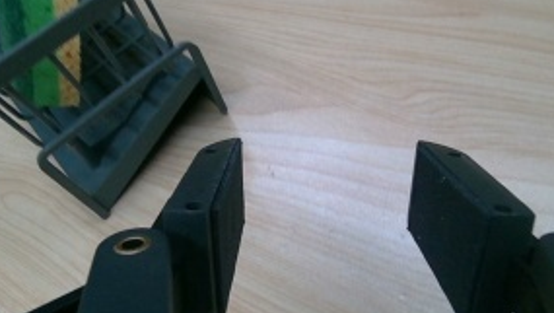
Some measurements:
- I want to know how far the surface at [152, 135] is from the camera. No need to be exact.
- 23cm
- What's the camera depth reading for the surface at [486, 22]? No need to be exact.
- 25cm
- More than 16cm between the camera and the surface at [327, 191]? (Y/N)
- Y
